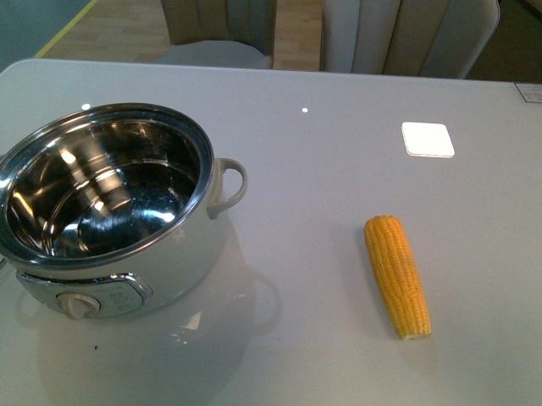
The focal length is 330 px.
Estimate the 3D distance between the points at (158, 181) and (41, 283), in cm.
20.1
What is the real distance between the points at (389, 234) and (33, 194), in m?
0.471
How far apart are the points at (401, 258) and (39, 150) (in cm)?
45.7
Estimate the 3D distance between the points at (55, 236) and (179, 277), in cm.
18.1
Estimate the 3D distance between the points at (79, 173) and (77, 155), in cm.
3.5
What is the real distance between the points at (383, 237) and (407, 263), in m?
0.043
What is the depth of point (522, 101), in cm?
74.0
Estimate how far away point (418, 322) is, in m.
0.362
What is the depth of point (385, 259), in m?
0.406
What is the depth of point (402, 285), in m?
0.383
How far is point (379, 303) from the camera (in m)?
0.400
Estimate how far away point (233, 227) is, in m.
0.494
